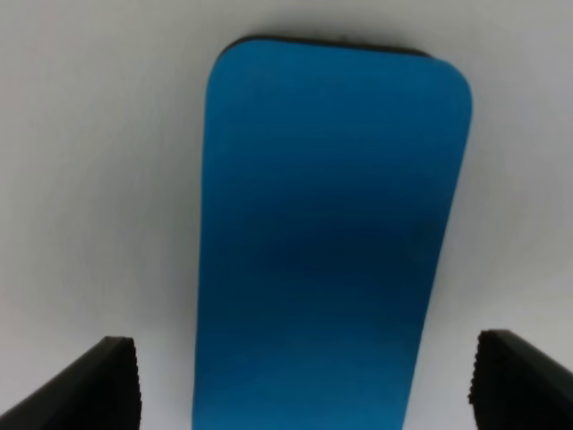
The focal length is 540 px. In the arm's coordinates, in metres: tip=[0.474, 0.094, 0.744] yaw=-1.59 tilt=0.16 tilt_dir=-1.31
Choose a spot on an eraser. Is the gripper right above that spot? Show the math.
Eraser: pixel (327, 233)
Spot straight below the gripper: (300, 332)
Offset right in the image ~ 0.006 m
Offset up in the image ~ 0.025 m
Image right, in the arm's axes = (cos(yaw), sin(yaw)) = (cos(-1.59), sin(-1.59)) = (-0.019, -1.000)
Image up, in the arm's axes = (-sin(yaw), cos(yaw)) = (1.000, -0.019)
Move = offset right * image right + offset up * image up = 0.006 * (-0.019, -1.000) + 0.025 * (1.000, -0.019) = (0.025, -0.006) m
New position = tip + move = (0.474, 0.094) + (0.025, -0.006) = (0.499, 0.088) m
Distance to move = sqrt(0.025**2 + (-0.006)**2) = 0.026 m
Lined up (within 0.02 m)? 0.026 >= 0.02, so no
